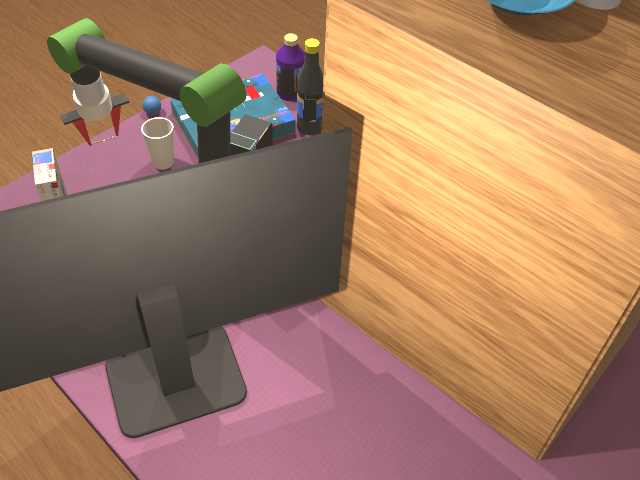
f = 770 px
How far off is the spot at pixel <221, 67> from whoever took this picture? Tell me briefly.
Roughly 3.8 feet.
distance from camera to the spot at pixel <223, 419>? Tell me briefly.
Approximately 4.3 feet.
Does the monitor at <170, 274> appear closer to the camera than the bottle at <289, 67> in this picture?
yes
Who's farther from the camera here, the cup at <159, 141> or the spot at pixel <149, 457>? Tell me briefly.
The cup at <159, 141> is the farther one.
Compare the spot at pixel <349, 124> with the spot at pixel <251, 325>: which one is closer to the camera? Tell me briefly.
the spot at pixel <349, 124>
